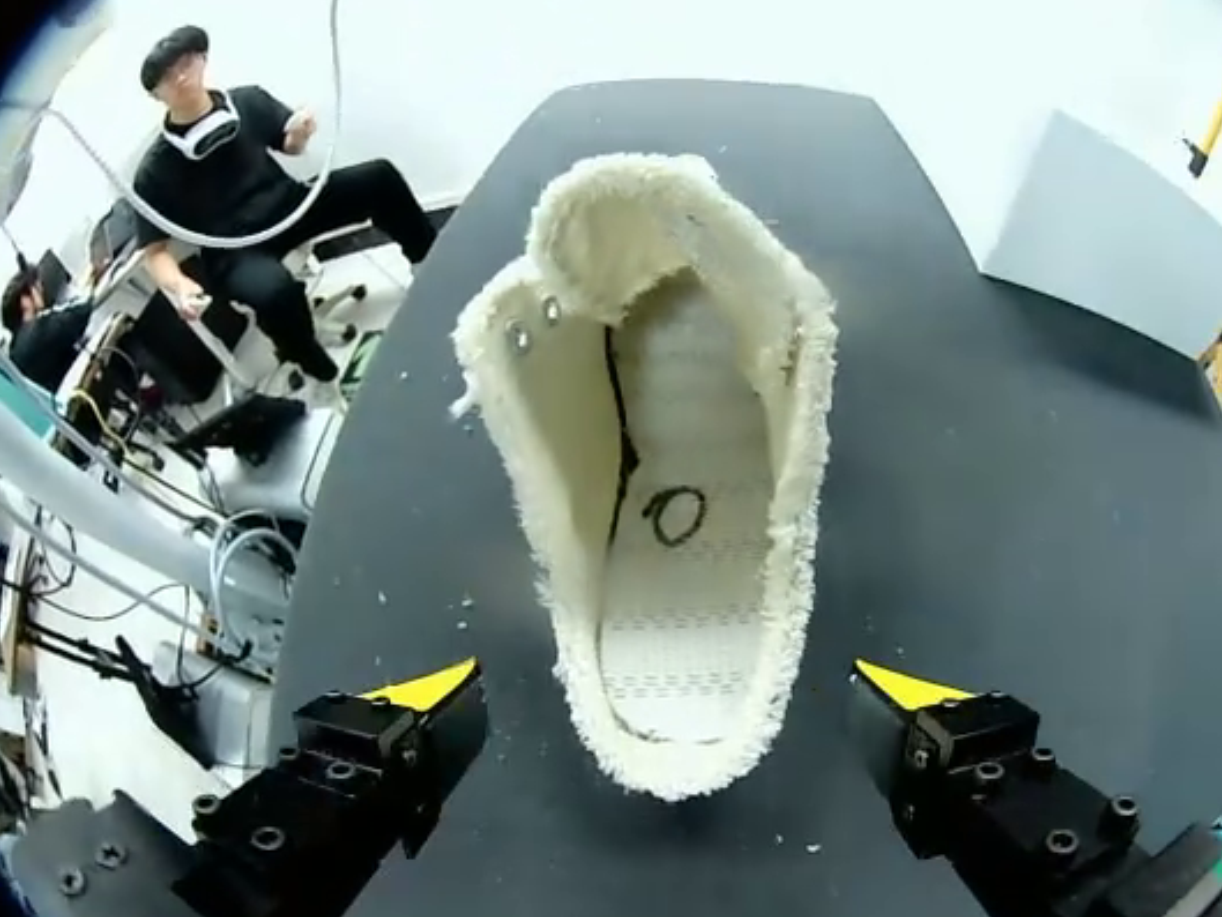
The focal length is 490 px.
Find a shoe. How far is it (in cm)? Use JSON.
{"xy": [664, 460], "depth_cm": 19.3}
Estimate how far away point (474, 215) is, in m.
0.299
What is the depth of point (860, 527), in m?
0.189
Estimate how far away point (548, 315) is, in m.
0.136
